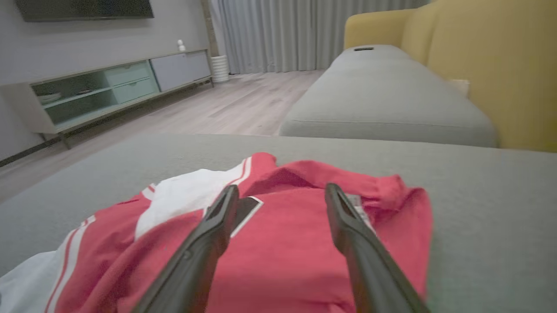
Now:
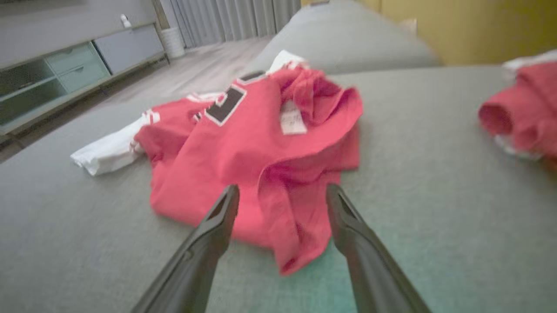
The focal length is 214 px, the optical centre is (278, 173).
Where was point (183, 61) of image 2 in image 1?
[226, 86]
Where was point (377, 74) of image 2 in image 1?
[435, 153]
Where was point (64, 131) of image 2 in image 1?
[108, 159]
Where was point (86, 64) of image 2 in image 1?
[140, 80]
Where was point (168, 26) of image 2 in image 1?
[217, 53]
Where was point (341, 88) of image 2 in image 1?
[405, 185]
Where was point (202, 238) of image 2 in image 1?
on the gripper
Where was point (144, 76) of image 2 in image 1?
[188, 96]
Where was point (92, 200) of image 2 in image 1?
hidden
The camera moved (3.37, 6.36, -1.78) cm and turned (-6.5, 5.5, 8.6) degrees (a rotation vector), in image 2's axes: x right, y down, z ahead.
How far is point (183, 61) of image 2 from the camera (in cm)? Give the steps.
Same point in image 1: (226, 86)
Lens distortion: small
Corrected for the turn = (226, 86) rotated by (6.5, -5.5, -8.6) degrees = (185, 64)
Shift in y = 64 - 61 = 3 px, too small to triangulate
Depth by eye: about 283.1 cm
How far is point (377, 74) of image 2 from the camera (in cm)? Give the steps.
Same point in image 1: (435, 153)
Lens distortion: small
Corrected for the turn = (435, 153) rotated by (6.5, -5.5, -8.6) degrees = (402, 109)
Shift in y = 109 - 74 = 35 px
Pixels from centre = 109 - 173 = -64 px
Depth = (focal length * move down - pixels from centre * move ahead) / shift = (214 * 6.36 - (-64) * (-1.78)) / 35 = (1361.04 - 113.92) / 35 = 1247.12 / 35 = 35.6 cm
